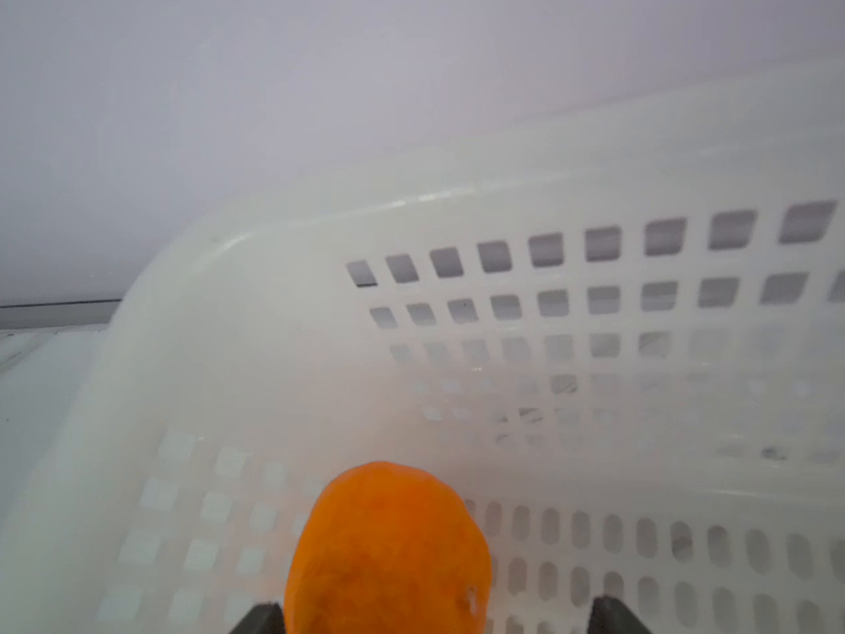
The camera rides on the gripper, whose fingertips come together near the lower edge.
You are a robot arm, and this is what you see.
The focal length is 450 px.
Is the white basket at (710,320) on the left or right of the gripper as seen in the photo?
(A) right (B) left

(A) right

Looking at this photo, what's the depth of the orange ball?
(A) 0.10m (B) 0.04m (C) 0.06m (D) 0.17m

(A) 0.10m

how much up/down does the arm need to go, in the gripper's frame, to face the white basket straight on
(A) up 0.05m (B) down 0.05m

(A) up 0.05m

